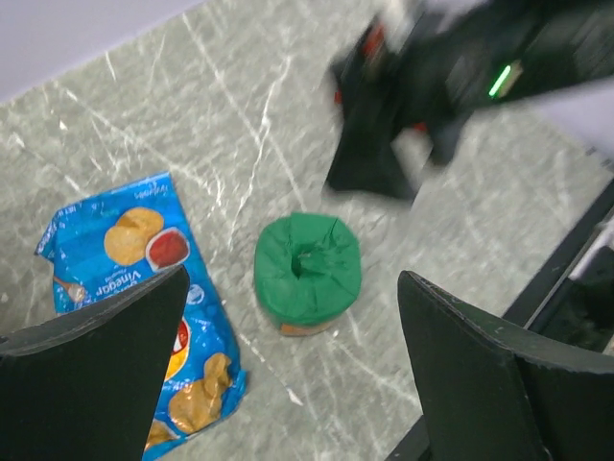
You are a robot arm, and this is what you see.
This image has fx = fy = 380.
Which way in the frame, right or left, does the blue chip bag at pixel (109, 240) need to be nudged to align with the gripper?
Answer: right
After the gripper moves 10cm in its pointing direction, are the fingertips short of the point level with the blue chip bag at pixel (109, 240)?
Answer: Yep.
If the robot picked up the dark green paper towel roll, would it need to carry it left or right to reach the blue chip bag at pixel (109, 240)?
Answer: left
